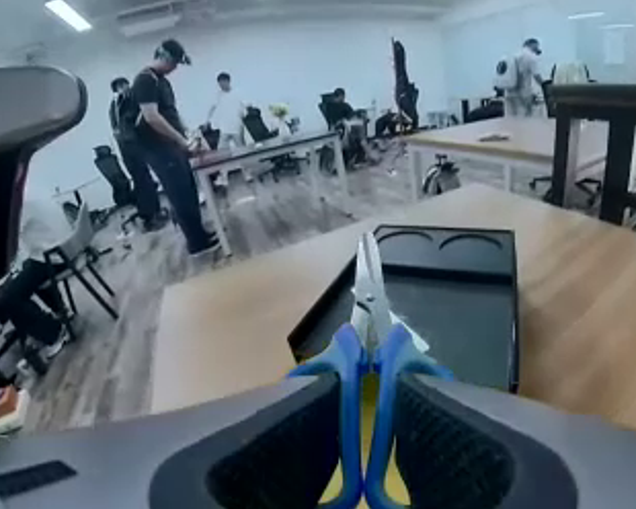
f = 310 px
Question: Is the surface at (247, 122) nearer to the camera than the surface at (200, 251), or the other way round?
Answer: The surface at (200, 251)

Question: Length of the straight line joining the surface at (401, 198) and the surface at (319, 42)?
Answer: Approximately 12.5 ft

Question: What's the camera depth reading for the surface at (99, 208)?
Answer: Approximately 15.2 ft

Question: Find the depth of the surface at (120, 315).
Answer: Approximately 6.8 ft

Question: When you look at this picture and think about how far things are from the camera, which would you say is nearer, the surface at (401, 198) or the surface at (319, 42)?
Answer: The surface at (401, 198)

